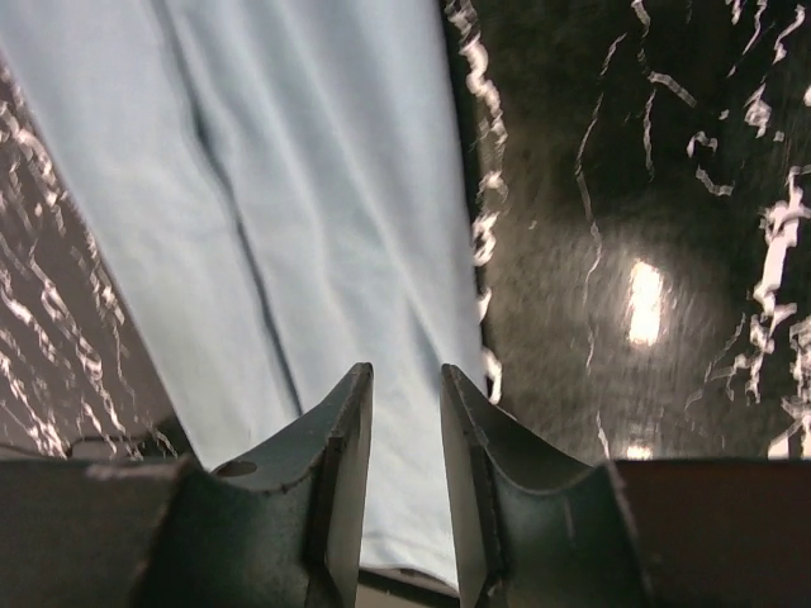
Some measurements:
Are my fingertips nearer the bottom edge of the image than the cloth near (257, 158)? Yes.
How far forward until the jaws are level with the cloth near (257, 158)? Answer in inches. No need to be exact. Approximately 5 in.
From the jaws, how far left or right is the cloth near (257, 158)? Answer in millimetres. 68 mm to the left.
